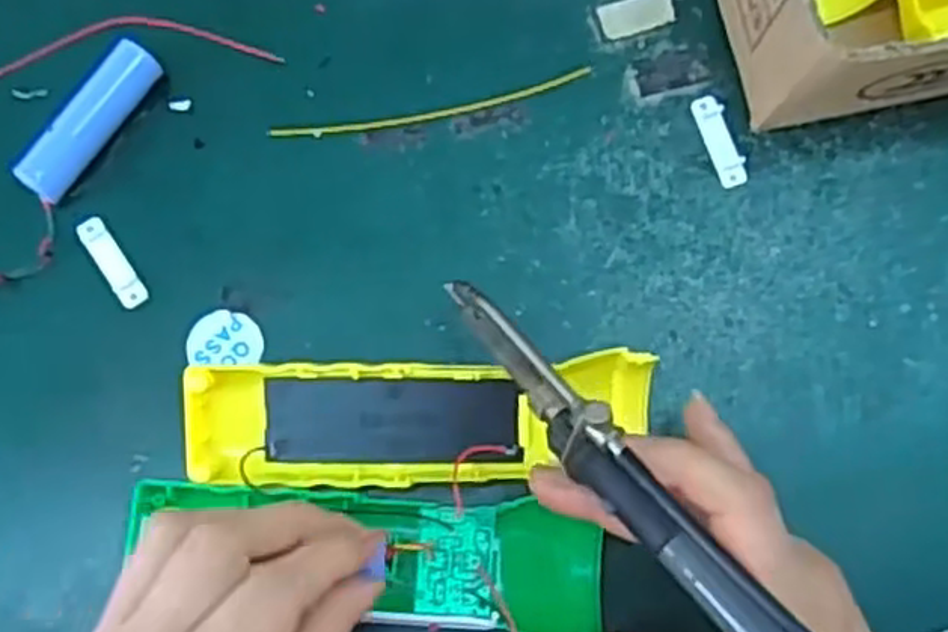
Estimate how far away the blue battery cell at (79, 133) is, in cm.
37.3
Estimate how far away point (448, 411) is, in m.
0.346
